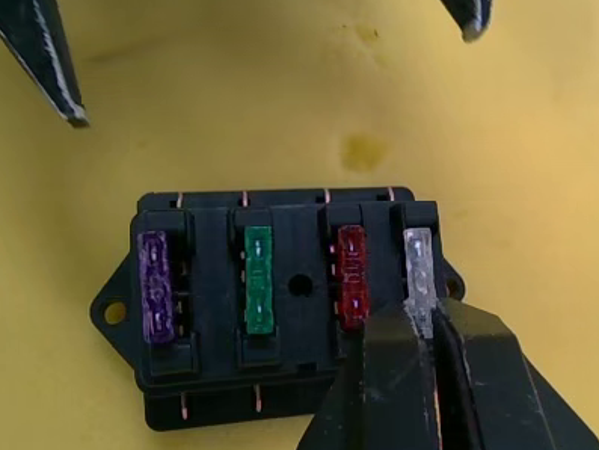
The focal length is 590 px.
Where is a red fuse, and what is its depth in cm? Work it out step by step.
Pixel: (352, 254)
Edges: (350, 225), (354, 328)
Apparent size = sqrt((354 - 350)^2 + (328 - 225)^2) = 103 px
Actual size ≈ 2.2 cm
Distance from the camera = focal length * actual size / apparent size = 590 * 2.2 / 103 = 12.6 cm
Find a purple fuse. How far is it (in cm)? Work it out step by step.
Pixel: (151, 243)
Edges: (150, 231), (160, 342)
Apparent size = sqrt((160 - 150)^2 + (342 - 231)^2) = 111 px
Actual size ≈ 2.3 cm
Distance from the camera = focal length * actual size / apparent size = 590 * 2.3 / 111 = 12.2 cm
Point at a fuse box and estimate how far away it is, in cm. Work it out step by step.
Pixel: (242, 295)
Edges: (274, 190), (280, 415)
Apparent size = sqrt((280 - 274)^2 + (415 - 190)^2) = 225 px
Actual size ≈ 5.1 cm
Distance from the camera = focal length * actual size / apparent size = 590 * 5.1 / 225 = 13.4 cm
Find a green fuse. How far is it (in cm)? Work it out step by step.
Pixel: (258, 239)
Edges: (259, 227), (259, 334)
Apparent size = 334 - 227 = 107 px
Actual size ≈ 2.3 cm
Distance from the camera = focal length * actual size / apparent size = 590 * 2.3 / 107 = 12.7 cm
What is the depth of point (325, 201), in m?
0.141
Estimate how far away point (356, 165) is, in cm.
15.4
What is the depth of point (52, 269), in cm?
13.1
